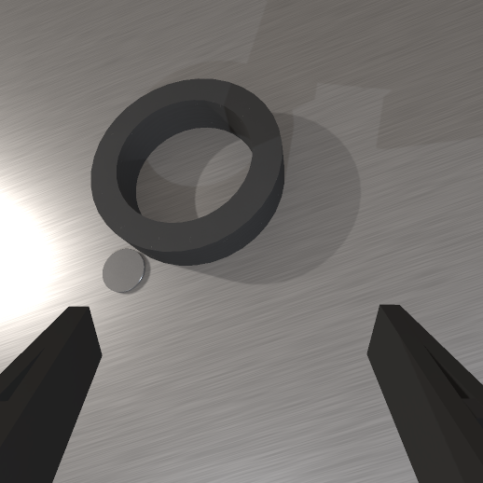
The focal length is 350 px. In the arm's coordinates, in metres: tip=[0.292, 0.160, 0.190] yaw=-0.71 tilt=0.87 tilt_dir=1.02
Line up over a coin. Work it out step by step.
Coin: at (123, 270)
Where the gripper would land if lowered vertically: (269, 351)
Offset right in the picture ≈ -0.081 m
Offset up in the picture ≈ 0.045 m
Picture right, in the arm's axes = (cos(yaw), sin(yaw)) = (cos(-0.71), sin(-0.71)) = (0.758, -0.652)
Picture up, in the arm's axes = (-sin(yaw), cos(yaw)) = (0.652, 0.758)
Move = offset right * picture right + offset up * picture up = -0.081 * (0.758, -0.652) + 0.045 * (0.652, 0.758) = (-0.032, 0.087) m
Target = tip + move = (0.292, 0.160) + (-0.032, 0.087) = (0.260, 0.247) m
Distance to move = sqrt((-0.032)^2 + 0.087^2) = 0.093 m
Lined up already (within 0.02 m)? 0.093 >= 0.02, so no
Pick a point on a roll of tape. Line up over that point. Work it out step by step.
Roll of tape: at (171, 120)
Where the gripper would land if lowered vertically: (269, 351)
Offset right in the picture ≈ -0.053 m
Offset up in the picture ≈ 0.135 m
Picture right, in the arm's axes = (cos(yaw), sin(yaw)) = (cos(-0.71), sin(-0.71)) = (0.758, -0.652)
Picture up, in the arm's axes = (-sin(yaw), cos(yaw)) = (0.652, 0.758)
Move = offset right * picture right + offset up * picture up = -0.053 * (0.758, -0.652) + 0.135 * (0.652, 0.758) = (0.048, 0.137) m
Target = tip + move = (0.292, 0.160) + (0.048, 0.137) = (0.340, 0.297) m
Distance to move = sqrt(0.048^2 + 0.137^2) = 0.145 m
Lined up already (within 0.02 m)? 0.145 >= 0.02, so no
